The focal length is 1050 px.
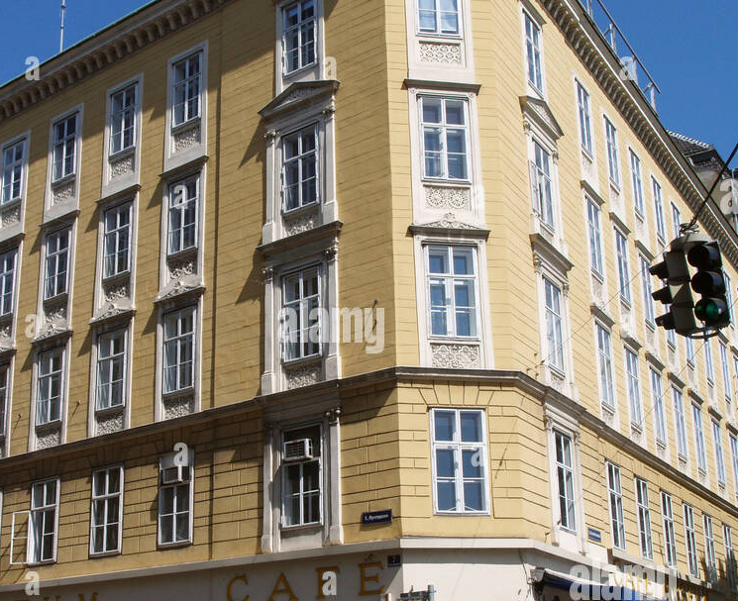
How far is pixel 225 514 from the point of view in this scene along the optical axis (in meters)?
23.8

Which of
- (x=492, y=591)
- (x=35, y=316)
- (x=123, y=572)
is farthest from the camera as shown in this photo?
(x=35, y=316)

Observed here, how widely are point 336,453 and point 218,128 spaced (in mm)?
9981

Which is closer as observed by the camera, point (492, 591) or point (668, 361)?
point (492, 591)

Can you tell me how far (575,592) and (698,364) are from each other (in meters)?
18.5

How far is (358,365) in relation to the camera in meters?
22.9

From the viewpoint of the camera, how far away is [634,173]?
3581 cm

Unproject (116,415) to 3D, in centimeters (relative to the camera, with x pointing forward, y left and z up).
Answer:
(2697, 654, -297)

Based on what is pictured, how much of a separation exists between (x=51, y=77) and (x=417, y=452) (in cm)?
1842

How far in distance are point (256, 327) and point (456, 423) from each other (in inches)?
219

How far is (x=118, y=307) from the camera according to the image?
2803 centimetres

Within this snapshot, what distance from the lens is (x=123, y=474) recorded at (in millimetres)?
26146

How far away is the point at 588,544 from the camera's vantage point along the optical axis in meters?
25.0

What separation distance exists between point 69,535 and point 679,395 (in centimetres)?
2077

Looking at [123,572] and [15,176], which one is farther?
[15,176]

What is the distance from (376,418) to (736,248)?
29.9 m

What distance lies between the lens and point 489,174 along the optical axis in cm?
2456

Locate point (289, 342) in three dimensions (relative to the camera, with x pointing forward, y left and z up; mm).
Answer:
(24145, 1820, -957)

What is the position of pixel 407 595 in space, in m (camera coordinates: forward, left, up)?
(19.61, -0.73, -5.57)

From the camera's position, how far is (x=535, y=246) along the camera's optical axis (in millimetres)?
25529

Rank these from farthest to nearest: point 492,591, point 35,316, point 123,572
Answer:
point 35,316
point 123,572
point 492,591

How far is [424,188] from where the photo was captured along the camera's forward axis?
2415 cm

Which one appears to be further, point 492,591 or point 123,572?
point 123,572
